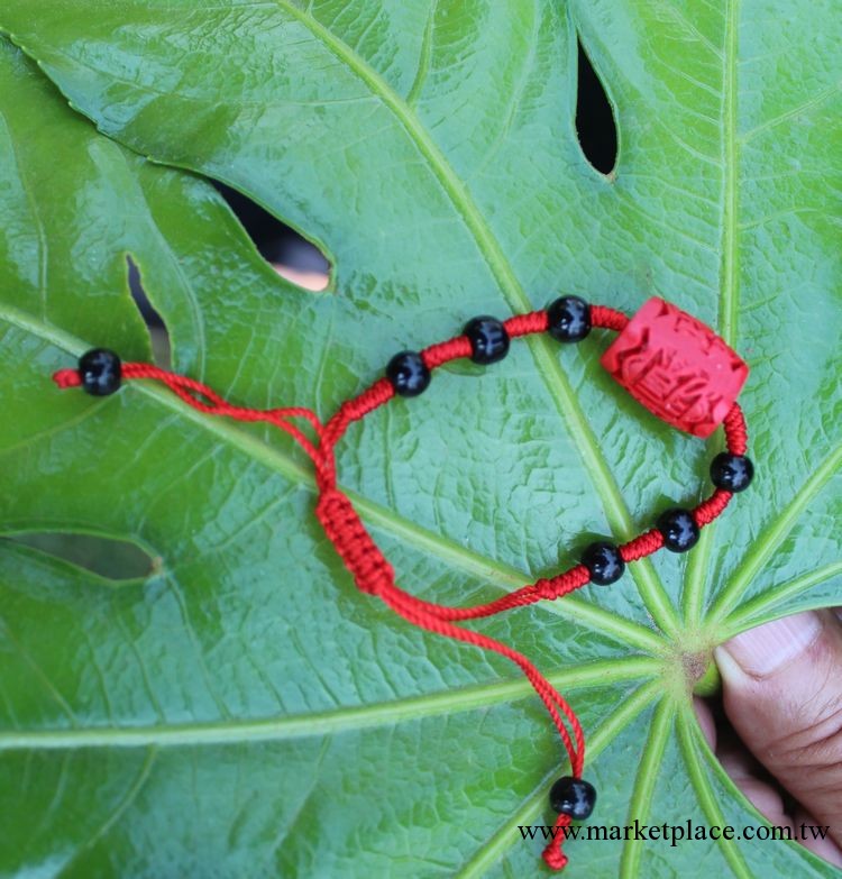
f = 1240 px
How wide should I open the fingers to get around the red macrame knot at x=354, y=542?
Answer: 0.2 inches
Is the breadth of the carved red charm smaller than 1.3 inches?
[a] No
[b] Yes
Answer: [b] Yes
Please tell me how long the red macrame knot at x=354, y=542 is.
Answer: 0.7 inches
From the camera, how far is the red macrame knot at x=354, y=542?
[a] 7.0 inches
[b] 15.0 inches
[c] 32.4 inches
Answer: [a] 7.0 inches
